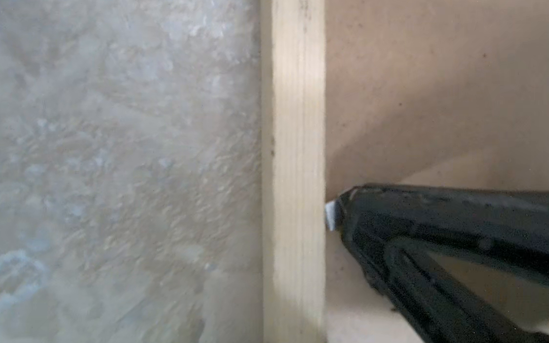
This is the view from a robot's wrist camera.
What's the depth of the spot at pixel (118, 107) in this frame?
9.5 centimeters
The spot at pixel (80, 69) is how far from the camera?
9.4 centimeters
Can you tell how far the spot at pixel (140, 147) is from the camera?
9.6 centimeters
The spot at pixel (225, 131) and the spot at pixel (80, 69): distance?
4.1 centimeters
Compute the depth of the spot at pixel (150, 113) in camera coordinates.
9.7 centimeters
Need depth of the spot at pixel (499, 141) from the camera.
10.7 centimeters
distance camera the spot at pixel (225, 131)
10.0 centimeters
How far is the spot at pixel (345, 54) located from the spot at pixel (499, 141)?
6.1 centimeters
